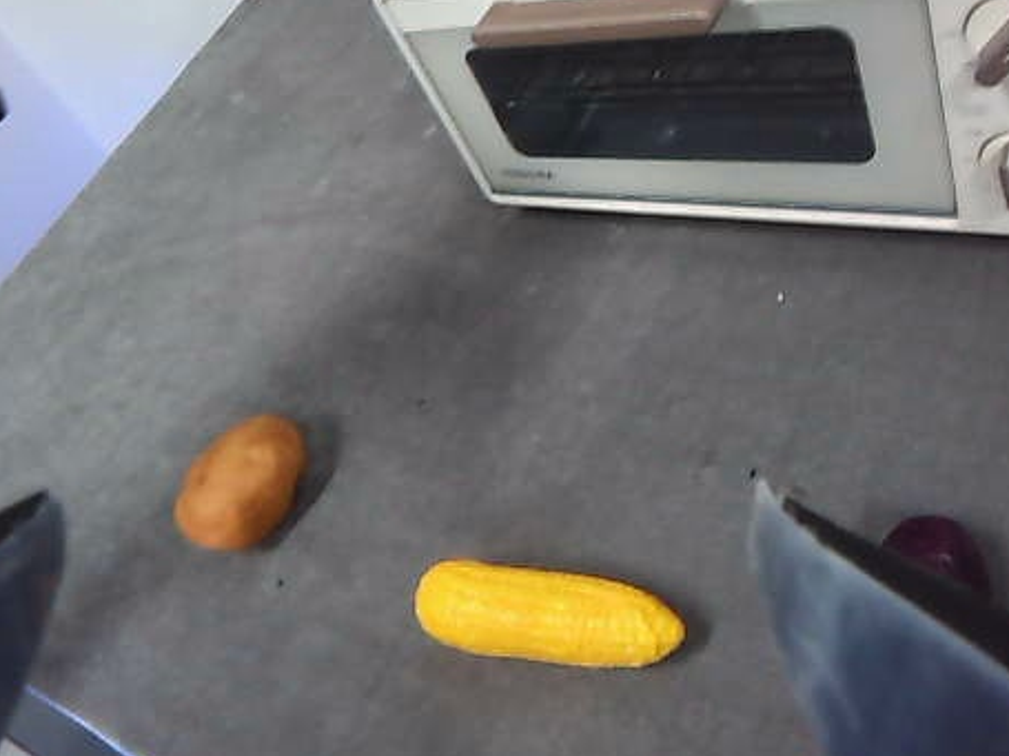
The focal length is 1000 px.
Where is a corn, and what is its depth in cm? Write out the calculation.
Location: (515, 613)
Edges: (414, 600), (683, 633)
Apparent span = sqrt((683 - 414)^2 + (633 - 600)^2) = 271 px
Physical span: about 13.2 cm
Distance = focal length * physical span / apparent span = 1000 * 13.2 / 271 = 48.7 cm
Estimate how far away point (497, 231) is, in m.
0.71
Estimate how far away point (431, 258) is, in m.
0.72
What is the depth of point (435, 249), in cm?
72.4
